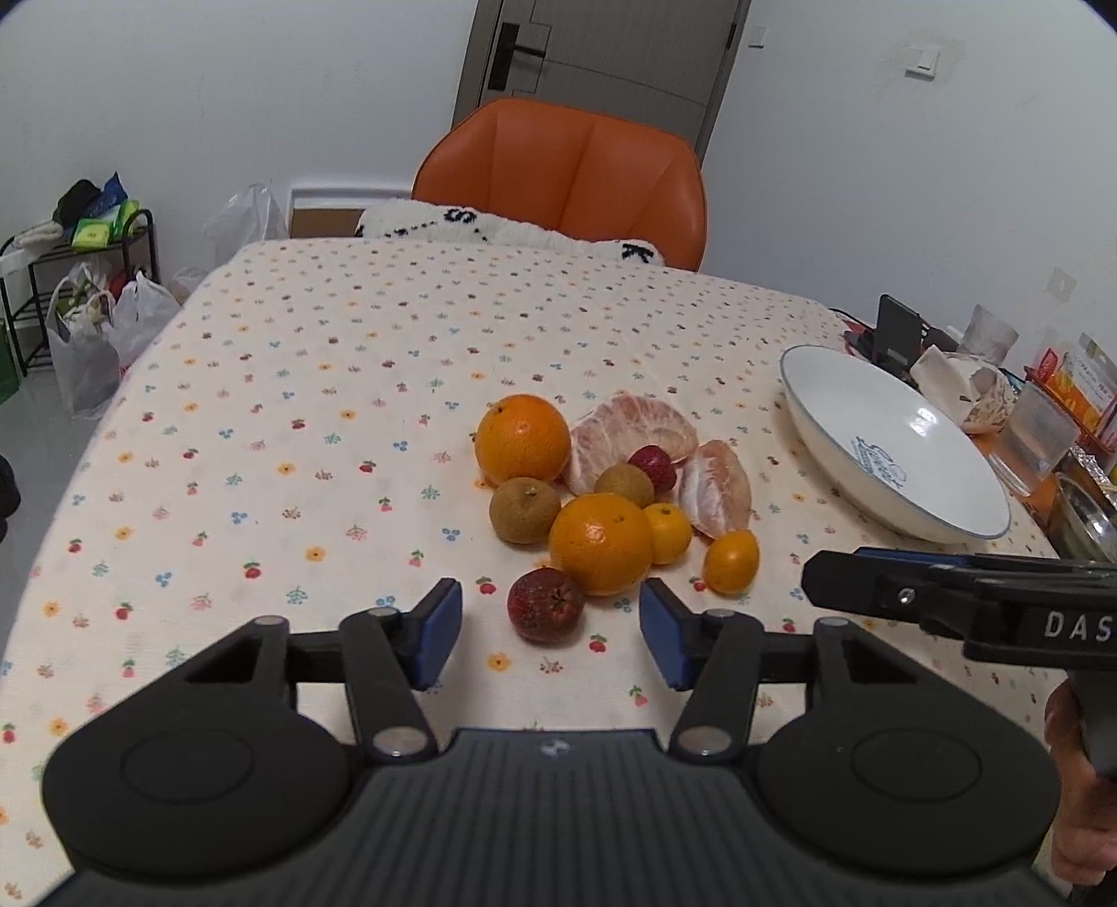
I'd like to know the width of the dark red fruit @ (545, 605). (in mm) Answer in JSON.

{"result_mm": 26}

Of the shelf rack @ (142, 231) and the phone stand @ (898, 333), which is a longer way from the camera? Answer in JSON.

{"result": "shelf rack"}

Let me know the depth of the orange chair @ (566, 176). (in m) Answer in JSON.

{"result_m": 0.783}

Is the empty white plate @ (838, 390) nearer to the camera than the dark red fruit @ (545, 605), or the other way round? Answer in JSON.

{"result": "dark red fruit"}

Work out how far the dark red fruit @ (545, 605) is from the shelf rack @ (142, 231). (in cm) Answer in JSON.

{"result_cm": 181.5}

